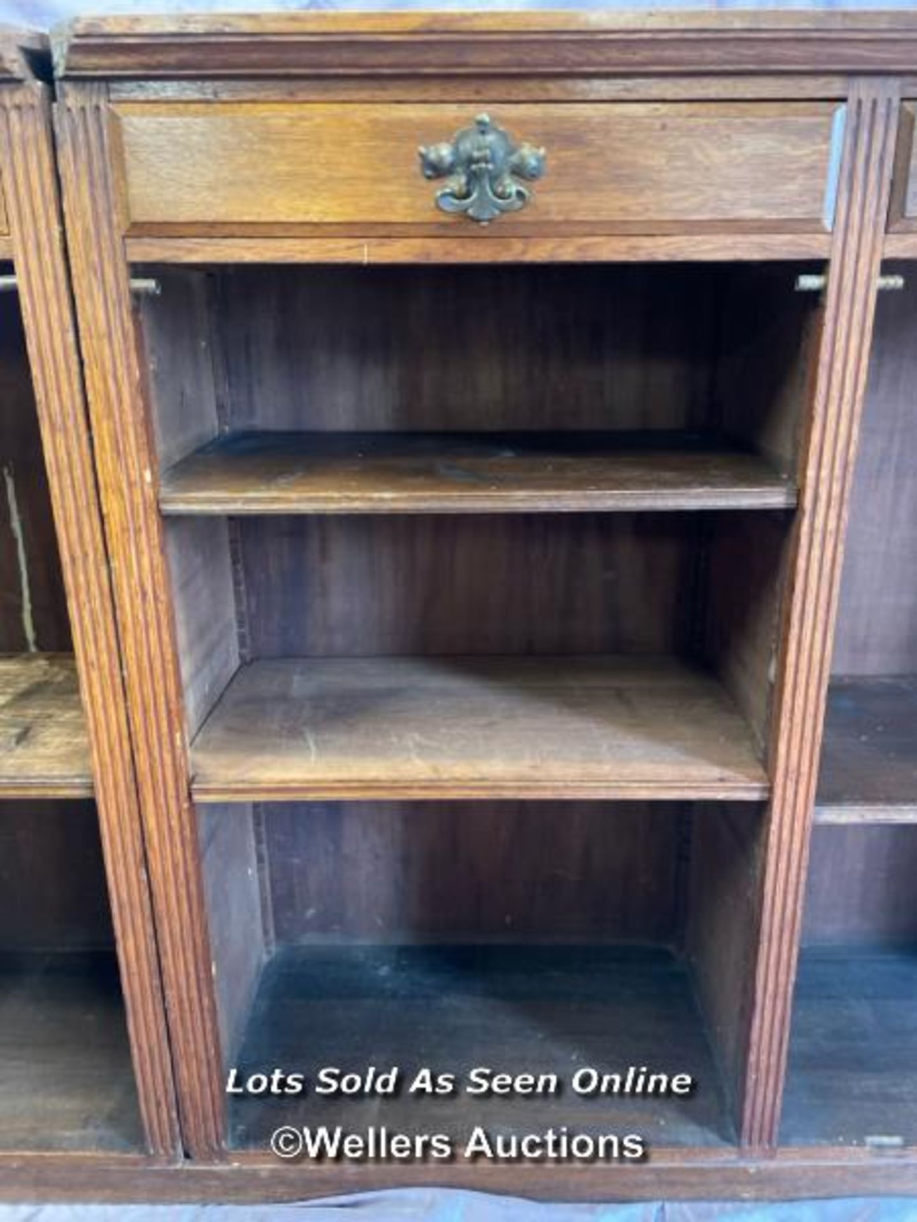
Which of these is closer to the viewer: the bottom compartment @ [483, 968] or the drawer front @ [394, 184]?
The nearer one is the drawer front.
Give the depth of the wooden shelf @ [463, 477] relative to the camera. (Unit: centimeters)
I'd say 101.5 cm.
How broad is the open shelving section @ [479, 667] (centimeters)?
Around 55.4 cm, I'd say.
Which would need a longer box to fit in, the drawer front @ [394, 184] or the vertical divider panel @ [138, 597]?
It'd be the vertical divider panel.
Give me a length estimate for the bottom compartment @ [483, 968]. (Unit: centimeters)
It measures roughly 55.0 cm.
